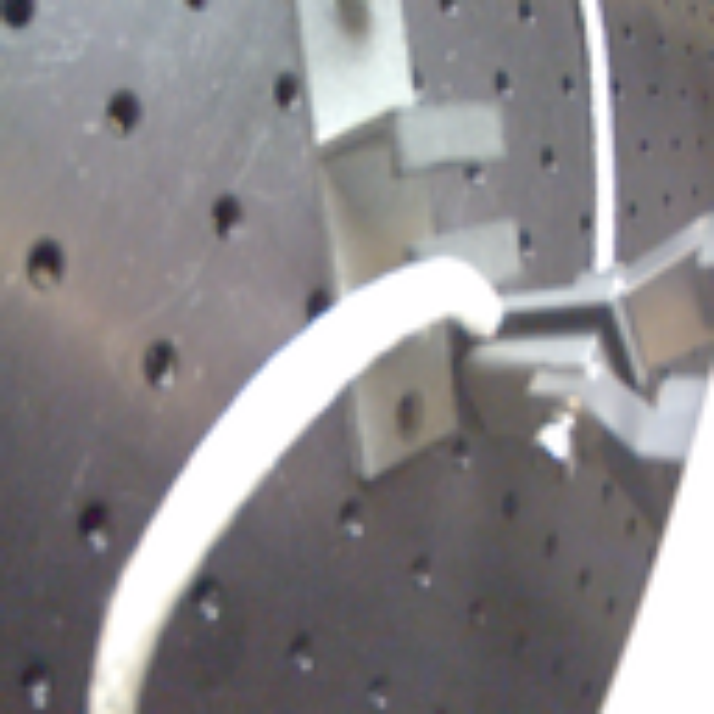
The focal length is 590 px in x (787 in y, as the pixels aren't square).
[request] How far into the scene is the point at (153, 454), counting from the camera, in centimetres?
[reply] 9.6
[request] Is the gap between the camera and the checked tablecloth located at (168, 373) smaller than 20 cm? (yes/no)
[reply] Not visible.
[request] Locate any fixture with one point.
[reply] (376, 170)
